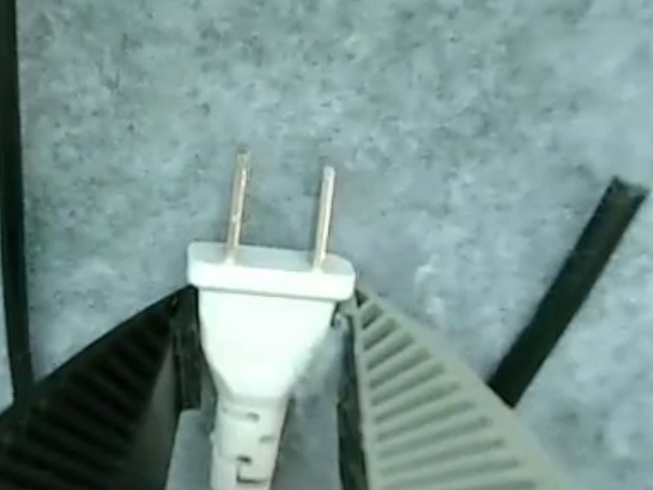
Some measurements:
Operator: Less than 50 millimetres between the lens and the white two-prong plug at (265, 279)?
Robot: no
Operator: Out of the surface at (352, 246) and the surface at (23, 468), which one is the farther away?
Robot: the surface at (352, 246)
Operator: From this vantage point, how far off is the surface at (223, 72)?
Robot: approx. 109 millimetres
Operator: I want to know how far the surface at (370, 176) is from the camera.
Robot: approx. 115 millimetres
Operator: Tell me the distance from the camera to the surface at (626, 371).
Robot: approx. 129 millimetres
